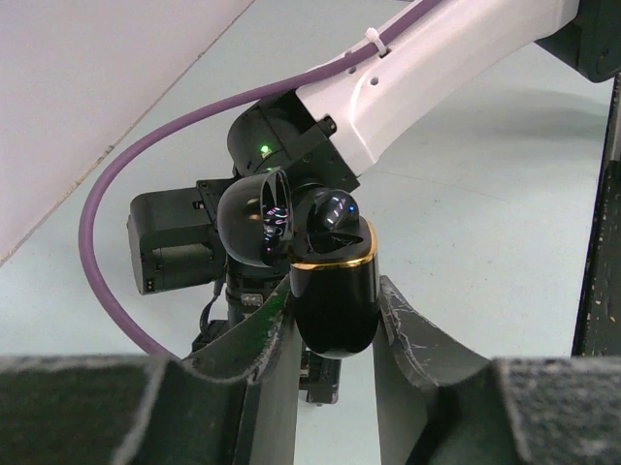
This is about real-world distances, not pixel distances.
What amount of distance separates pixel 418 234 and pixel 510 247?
109mm

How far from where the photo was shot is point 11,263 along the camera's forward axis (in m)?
0.61

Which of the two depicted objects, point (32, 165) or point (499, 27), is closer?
point (499, 27)

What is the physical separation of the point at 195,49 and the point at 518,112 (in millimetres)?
598

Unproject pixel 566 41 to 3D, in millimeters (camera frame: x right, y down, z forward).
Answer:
(182, -137, 281)

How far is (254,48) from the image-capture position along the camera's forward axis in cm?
80.4

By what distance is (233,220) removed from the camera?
9.7 cm

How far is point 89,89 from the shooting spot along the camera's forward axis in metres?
0.66

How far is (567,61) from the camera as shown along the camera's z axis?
297 mm

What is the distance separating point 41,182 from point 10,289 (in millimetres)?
158

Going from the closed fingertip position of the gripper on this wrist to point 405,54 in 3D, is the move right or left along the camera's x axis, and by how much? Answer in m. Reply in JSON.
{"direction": "right", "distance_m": 0.048}

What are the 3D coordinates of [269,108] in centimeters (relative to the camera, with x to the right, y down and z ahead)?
(-2.6, -8.1, 27.7)

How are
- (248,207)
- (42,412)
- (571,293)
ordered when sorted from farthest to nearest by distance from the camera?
(571,293) → (248,207) → (42,412)

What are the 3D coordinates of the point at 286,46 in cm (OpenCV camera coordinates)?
(-4.3, -35.1, 78.8)

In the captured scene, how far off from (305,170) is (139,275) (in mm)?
128

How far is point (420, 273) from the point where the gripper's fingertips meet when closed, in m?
0.35

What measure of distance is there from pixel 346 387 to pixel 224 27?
0.76 m

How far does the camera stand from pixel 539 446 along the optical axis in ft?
0.10

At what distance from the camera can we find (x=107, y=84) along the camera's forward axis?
68.5cm

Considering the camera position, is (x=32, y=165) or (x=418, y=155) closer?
(x=418, y=155)

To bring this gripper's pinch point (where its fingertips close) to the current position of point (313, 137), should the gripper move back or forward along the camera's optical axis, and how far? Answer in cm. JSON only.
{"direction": "forward", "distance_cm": 10.5}

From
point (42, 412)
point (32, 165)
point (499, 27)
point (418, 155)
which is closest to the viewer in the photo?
point (42, 412)

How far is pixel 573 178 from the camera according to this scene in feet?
1.68

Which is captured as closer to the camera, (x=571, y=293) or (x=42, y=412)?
(x=42, y=412)

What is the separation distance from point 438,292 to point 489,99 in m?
0.34

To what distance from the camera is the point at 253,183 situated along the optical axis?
10.1cm

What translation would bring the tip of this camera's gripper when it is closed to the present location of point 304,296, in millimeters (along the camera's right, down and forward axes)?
(-12, -4, -51)
